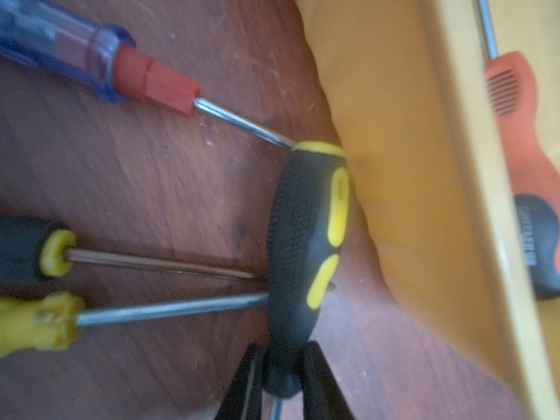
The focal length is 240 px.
| farther object (the surface at (278, 68) | the surface at (289, 315)) | The surface at (278, 68). |
| camera-to-surface at (256, 19) distance | 9.5 centimetres. |
| the surface at (78, 96) ↔ the surface at (289, 315) distance | 10.1 centimetres. |
| the surface at (58, 317) range from camera | 7.5 centimetres. |
| Distance (the surface at (192, 36), the surface at (58, 317)) | 10.1 centimetres. |
